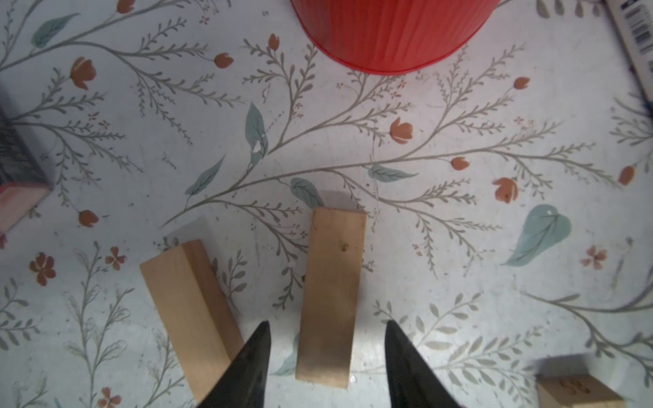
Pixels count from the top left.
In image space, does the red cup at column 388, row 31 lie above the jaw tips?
yes
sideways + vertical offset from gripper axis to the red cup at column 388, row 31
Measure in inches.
0.9 inches right, 4.1 inches up
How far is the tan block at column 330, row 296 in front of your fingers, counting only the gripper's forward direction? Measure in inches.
0.6 inches
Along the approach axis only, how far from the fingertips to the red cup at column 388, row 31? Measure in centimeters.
4.1 centimeters
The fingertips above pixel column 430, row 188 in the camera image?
no
